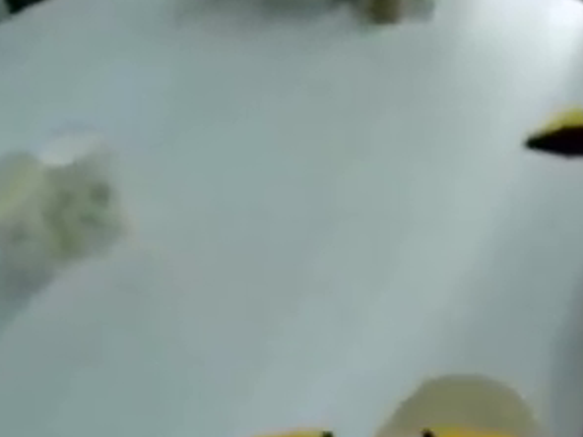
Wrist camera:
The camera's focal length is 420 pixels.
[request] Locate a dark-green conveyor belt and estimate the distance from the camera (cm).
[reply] Not visible.
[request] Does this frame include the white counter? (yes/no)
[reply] Yes.
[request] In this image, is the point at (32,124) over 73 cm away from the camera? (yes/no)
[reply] No.
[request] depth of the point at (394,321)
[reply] About 28.2 cm.
